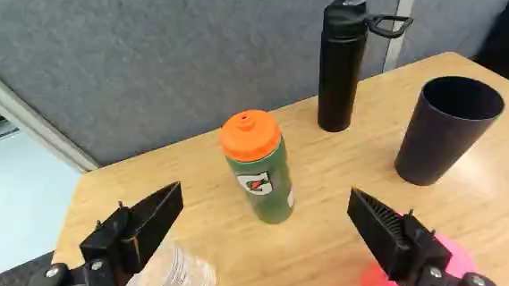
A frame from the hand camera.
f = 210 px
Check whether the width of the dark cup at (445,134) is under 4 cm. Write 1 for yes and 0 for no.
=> 0
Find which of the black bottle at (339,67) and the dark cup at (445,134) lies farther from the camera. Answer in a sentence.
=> The black bottle is further.
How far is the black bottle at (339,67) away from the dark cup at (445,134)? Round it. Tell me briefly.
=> Just about 18 cm.
